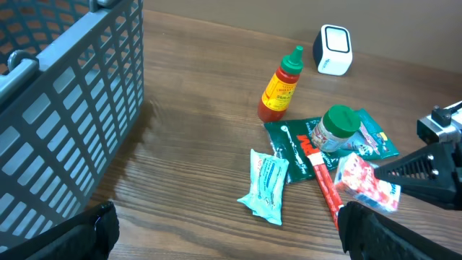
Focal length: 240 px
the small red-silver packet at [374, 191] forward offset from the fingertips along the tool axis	6 inches
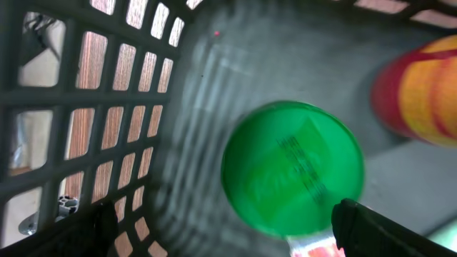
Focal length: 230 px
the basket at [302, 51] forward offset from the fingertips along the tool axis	5 inches
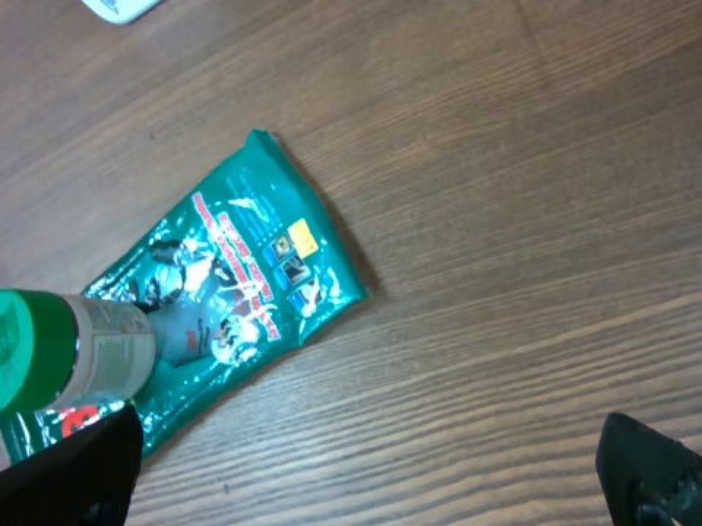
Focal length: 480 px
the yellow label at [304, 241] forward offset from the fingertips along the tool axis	7 inches
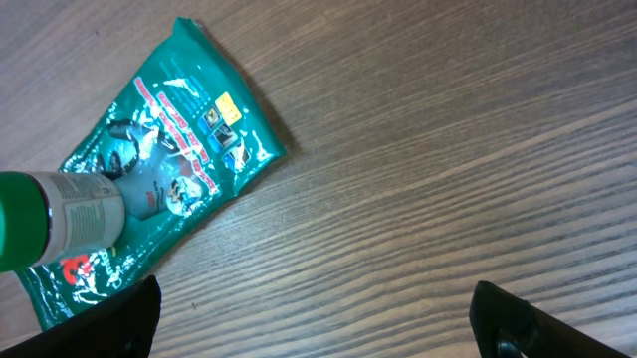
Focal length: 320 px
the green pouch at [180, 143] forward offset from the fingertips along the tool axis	6 inches
